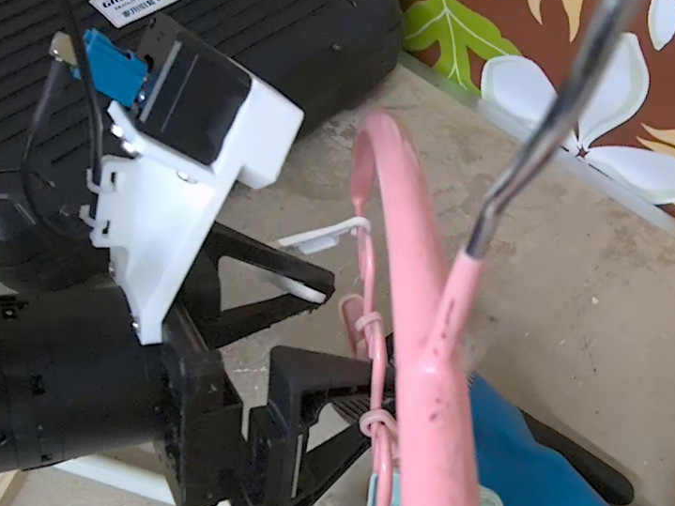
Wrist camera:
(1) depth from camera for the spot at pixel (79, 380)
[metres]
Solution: It's 0.224 metres away.
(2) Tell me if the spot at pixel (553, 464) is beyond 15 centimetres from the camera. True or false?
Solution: true
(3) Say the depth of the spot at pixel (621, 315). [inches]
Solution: The camera is 17.8 inches from the spot at pixel (621, 315).
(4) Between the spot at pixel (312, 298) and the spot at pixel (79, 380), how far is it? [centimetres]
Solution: Roughly 13.1 centimetres in a straight line.
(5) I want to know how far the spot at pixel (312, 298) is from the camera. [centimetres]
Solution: The camera is 33.2 centimetres from the spot at pixel (312, 298).
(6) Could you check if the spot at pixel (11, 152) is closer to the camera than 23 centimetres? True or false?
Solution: false
